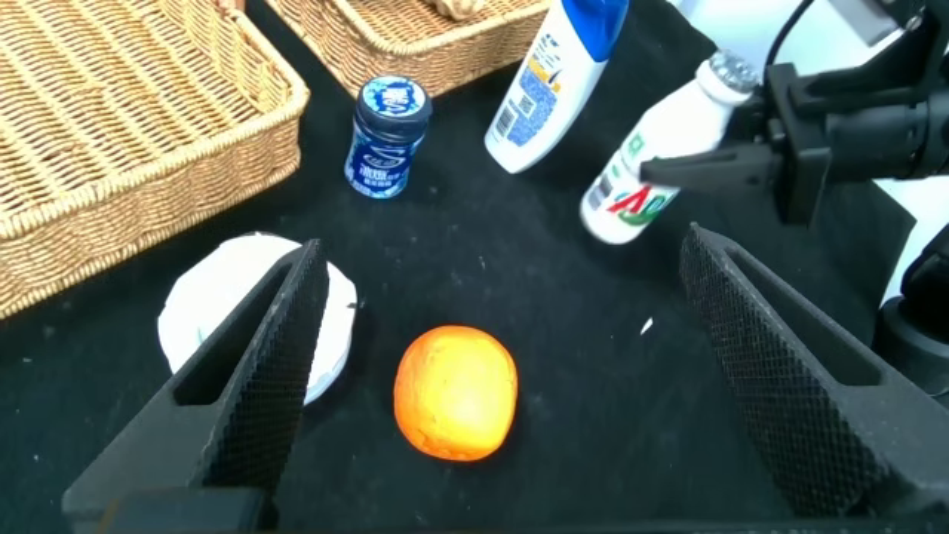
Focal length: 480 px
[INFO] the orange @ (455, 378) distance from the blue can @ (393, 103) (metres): 0.18
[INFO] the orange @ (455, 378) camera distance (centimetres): 25
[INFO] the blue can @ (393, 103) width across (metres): 0.04
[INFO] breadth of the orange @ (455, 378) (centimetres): 7
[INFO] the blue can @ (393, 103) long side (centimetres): 9
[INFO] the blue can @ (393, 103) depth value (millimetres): 312
